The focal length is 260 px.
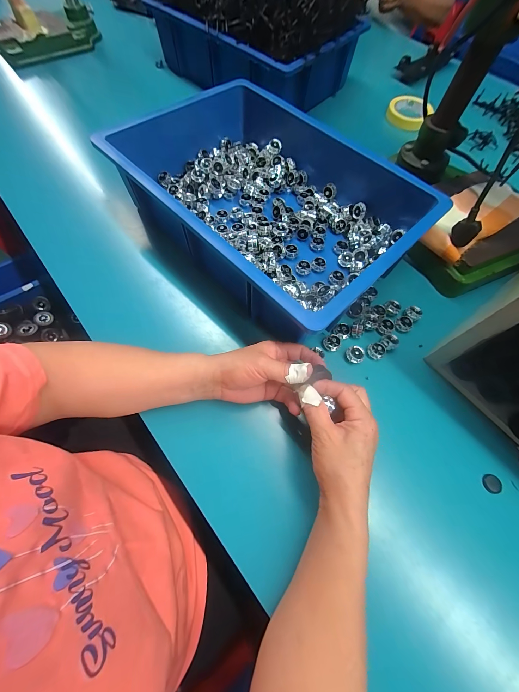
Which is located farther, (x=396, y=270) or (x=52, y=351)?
(x=396, y=270)

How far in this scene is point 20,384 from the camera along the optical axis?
0.244 m

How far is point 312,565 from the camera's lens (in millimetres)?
238

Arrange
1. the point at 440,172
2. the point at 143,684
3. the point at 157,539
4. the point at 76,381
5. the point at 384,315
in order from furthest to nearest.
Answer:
1. the point at 440,172
2. the point at 384,315
3. the point at 157,539
4. the point at 76,381
5. the point at 143,684

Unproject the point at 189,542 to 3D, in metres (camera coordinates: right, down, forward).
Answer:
(-0.104, 0.293, 0.383)

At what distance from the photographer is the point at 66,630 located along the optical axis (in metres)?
0.171

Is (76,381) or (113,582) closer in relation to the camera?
(113,582)

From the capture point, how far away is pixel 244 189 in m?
0.486

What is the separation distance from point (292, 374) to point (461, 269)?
14.13 inches

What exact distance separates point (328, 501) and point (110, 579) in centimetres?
19.5

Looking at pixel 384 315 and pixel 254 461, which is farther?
pixel 384 315

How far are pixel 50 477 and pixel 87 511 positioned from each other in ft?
0.155

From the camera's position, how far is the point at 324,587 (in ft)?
0.730

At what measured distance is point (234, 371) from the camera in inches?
11.01

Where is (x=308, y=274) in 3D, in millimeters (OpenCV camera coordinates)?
(80, -117, 420)

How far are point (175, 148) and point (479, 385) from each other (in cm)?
71.3

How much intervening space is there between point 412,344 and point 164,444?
1.252 feet

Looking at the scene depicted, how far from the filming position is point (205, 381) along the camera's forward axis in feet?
0.950

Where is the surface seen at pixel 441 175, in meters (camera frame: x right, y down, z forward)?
(0.353, -0.331, 0.499)

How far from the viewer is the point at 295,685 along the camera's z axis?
0.191 m

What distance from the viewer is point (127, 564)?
0.771 feet

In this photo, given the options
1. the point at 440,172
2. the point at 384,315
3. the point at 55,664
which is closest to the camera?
the point at 55,664

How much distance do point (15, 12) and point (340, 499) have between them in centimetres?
146.8
